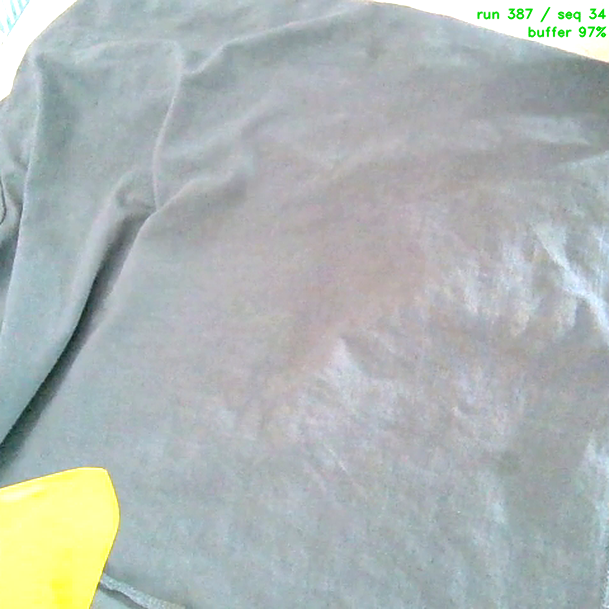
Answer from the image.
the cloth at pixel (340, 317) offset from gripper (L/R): Left by 0.4 inches
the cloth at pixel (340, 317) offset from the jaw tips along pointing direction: 7.2 inches
